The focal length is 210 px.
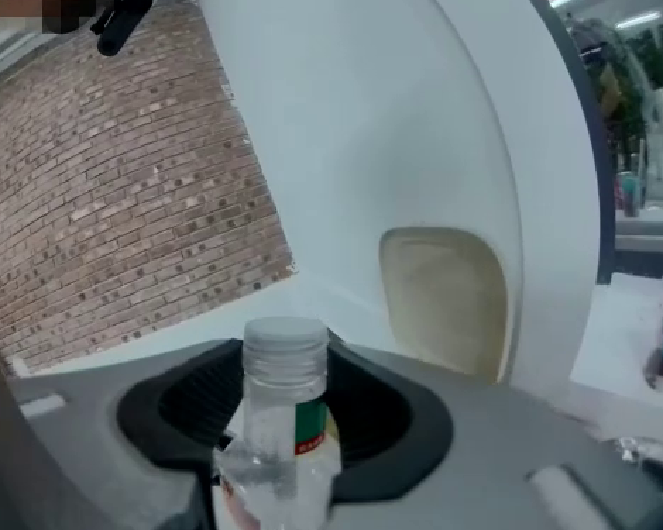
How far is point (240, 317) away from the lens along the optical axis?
1079 mm

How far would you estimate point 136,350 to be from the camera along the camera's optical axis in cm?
82.1

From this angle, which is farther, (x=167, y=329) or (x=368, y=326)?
(x=167, y=329)

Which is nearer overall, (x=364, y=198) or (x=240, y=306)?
(x=364, y=198)

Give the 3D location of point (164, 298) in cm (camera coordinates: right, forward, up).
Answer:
(-84.2, 88.2, -19.9)

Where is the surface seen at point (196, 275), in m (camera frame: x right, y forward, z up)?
(-0.684, 0.951, -0.071)

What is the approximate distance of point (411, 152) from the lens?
31.6cm

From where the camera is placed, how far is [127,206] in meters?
0.72

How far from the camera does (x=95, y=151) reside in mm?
566

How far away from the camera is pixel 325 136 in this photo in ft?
1.57

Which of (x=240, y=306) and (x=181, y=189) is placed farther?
(x=240, y=306)

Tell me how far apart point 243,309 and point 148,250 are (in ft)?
1.94

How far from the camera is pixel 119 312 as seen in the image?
0.77m

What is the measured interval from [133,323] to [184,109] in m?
1.21

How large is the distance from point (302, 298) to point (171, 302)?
725 mm

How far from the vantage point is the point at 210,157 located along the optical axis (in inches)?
35.00

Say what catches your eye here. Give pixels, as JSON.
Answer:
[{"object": "bottle", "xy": [285, 362]}]

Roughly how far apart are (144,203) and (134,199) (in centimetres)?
6.0
